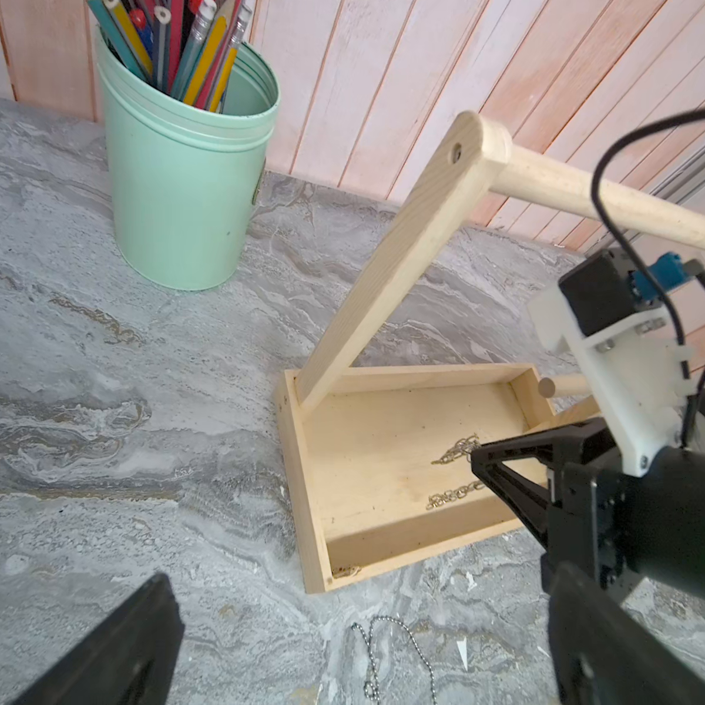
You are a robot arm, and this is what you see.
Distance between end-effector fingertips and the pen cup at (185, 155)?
I estimate 25.2 cm.
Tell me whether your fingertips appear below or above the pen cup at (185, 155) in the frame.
The fingertips appear below the pen cup at (185, 155) in the frame.
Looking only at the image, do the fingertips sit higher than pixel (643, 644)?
Yes.
